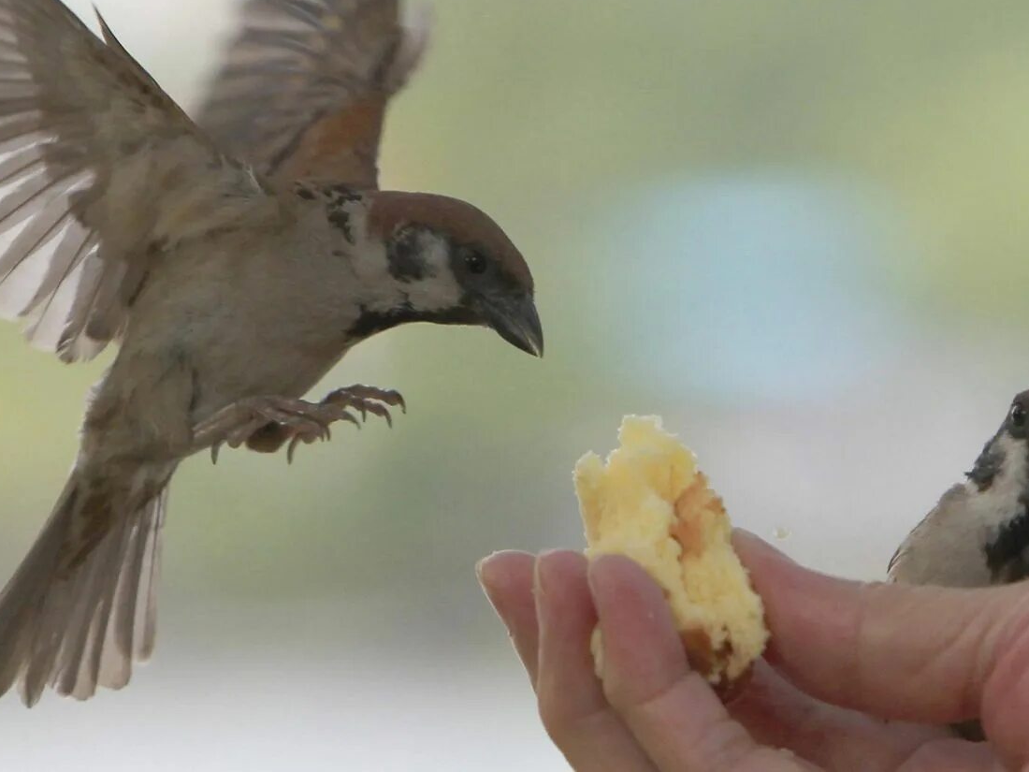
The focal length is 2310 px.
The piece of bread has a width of 26 millimetres.
